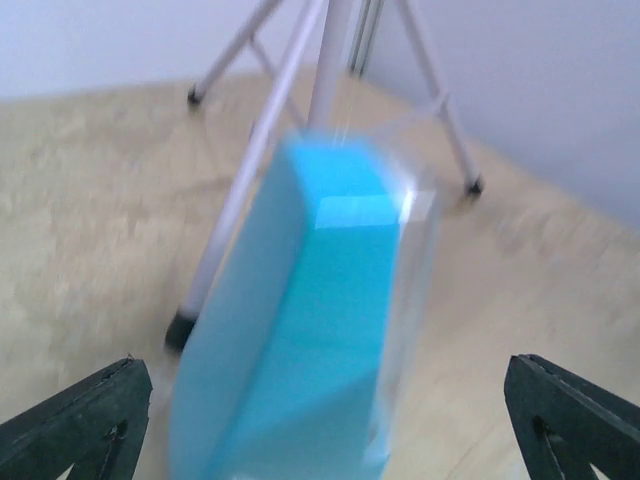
Along the gripper's pointing direction, the stand leg at (187, 314) lies ahead of the fingertips by 0.140 m.
Laterally, the stand leg at (187, 314) lies away from the gripper tips by 0.092 m to the left.
